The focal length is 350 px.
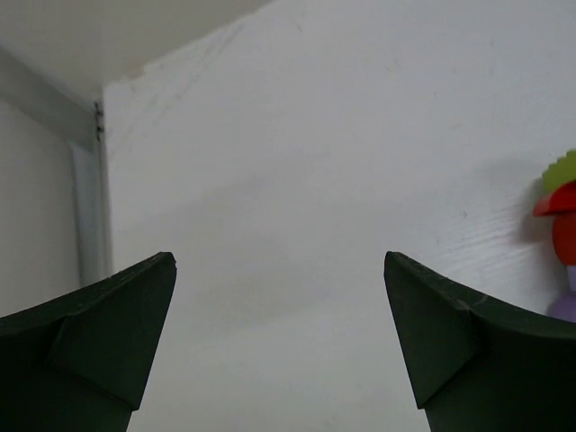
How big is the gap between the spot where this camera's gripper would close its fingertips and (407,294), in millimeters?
55

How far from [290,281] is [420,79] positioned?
245 millimetres

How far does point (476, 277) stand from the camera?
0.289 m

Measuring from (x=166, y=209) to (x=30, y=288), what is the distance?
0.173 meters

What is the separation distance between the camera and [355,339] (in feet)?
0.990

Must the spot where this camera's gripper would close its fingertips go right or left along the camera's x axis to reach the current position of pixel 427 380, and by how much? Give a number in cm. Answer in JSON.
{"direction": "right", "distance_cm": 4.7}

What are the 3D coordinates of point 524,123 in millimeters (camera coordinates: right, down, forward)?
(212, -88, 316)

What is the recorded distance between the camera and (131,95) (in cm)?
48.7

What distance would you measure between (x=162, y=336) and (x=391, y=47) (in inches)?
15.45

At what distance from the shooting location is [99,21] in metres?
0.425

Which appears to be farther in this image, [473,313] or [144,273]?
[144,273]

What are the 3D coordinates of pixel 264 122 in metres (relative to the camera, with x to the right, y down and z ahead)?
(-0.030, -0.113, 0.404)

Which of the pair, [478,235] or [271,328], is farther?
[271,328]

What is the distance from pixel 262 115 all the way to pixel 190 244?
168 mm

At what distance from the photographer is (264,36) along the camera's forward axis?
1.465 feet

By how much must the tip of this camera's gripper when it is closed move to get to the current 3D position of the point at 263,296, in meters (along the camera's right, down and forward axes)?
(-0.020, 0.056, 0.190)

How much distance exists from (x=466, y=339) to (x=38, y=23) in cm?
53.8

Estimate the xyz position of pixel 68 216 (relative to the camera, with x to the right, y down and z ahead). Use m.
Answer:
(-0.307, -0.006, 0.483)

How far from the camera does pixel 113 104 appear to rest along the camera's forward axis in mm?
493

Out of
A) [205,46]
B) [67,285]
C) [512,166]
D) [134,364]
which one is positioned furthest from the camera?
[205,46]

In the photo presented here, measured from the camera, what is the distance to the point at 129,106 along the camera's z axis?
1.583 ft

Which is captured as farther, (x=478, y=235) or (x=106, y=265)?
(x=106, y=265)

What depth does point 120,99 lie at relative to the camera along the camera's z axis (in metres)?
0.492

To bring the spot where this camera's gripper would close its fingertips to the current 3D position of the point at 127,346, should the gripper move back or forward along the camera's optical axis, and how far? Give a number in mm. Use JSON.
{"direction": "back", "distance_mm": 40}

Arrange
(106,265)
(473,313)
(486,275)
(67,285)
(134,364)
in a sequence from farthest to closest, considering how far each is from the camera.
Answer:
(67,285)
(106,265)
(486,275)
(134,364)
(473,313)

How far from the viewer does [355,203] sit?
0.340 m

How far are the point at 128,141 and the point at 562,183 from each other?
467 millimetres
